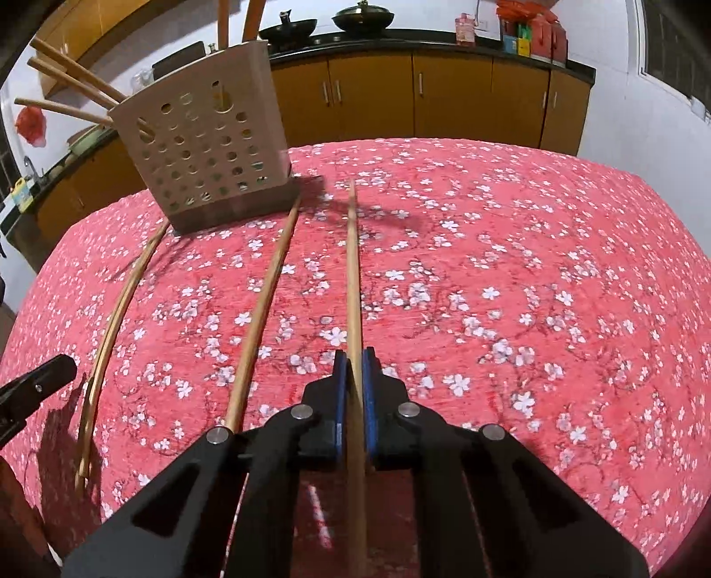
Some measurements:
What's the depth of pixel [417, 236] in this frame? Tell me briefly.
The depth is 18.6 cm.
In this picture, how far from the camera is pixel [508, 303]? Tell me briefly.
The depth is 14.3 cm.
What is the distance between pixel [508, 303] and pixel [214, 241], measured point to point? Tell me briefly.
Roughly 22.4 cm.
